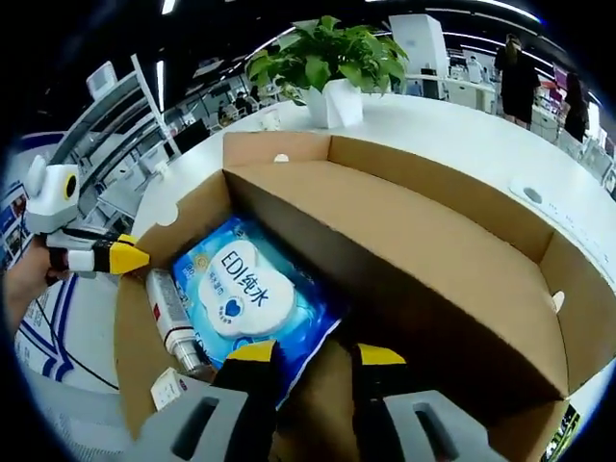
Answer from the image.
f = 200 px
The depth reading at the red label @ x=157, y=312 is 6 inches.
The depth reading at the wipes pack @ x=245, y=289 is 6 inches.
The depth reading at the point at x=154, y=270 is 7 inches.
